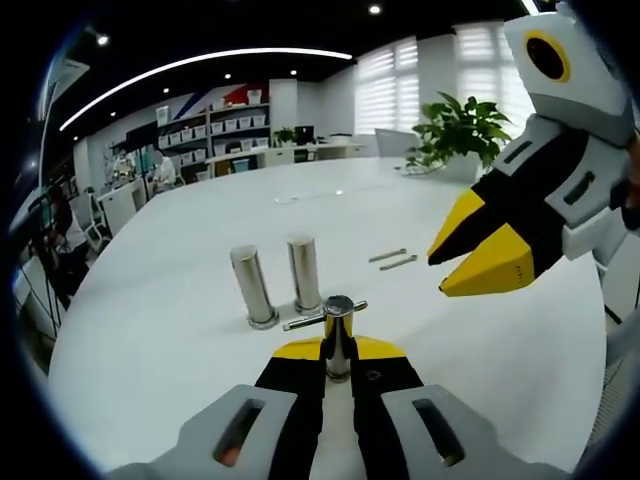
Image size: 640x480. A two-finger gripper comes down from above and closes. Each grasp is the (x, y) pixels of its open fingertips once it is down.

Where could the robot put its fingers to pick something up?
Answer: [[227, 295], [279, 280]]

